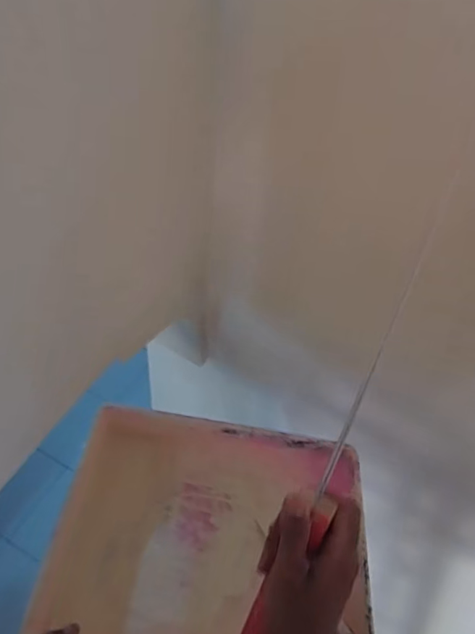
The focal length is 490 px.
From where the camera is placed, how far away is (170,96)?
1.849 feet

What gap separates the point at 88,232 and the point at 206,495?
1.183ft

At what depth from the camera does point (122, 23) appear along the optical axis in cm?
46.7

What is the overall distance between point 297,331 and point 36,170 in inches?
17.17

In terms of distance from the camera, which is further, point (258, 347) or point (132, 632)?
point (258, 347)

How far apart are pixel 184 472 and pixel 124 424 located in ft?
0.341

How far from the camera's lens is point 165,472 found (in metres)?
0.670

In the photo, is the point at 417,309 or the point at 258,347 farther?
the point at 258,347

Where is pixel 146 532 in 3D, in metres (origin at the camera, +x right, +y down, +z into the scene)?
(-0.118, 0.278, 0.640)

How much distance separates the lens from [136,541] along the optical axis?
632mm

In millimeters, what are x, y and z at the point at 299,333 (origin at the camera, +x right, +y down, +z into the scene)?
(94, 25, 755)

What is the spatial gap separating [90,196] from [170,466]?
1.208ft

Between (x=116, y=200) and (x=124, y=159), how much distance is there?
4.8 centimetres

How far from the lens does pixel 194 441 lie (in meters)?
0.681

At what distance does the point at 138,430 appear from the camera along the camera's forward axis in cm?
66.2

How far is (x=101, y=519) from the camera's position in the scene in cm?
61.9

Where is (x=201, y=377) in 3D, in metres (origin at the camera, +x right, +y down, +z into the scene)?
(-0.072, 0.121, 0.986)

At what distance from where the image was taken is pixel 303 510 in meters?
0.371

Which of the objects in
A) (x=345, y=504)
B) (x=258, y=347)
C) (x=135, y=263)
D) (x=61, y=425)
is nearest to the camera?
(x=345, y=504)

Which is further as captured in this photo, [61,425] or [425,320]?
[61,425]

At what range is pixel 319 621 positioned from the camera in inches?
14.29

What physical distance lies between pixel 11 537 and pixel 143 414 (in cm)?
22.1

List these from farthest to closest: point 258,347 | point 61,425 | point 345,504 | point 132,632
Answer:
point 61,425 → point 258,347 → point 132,632 → point 345,504
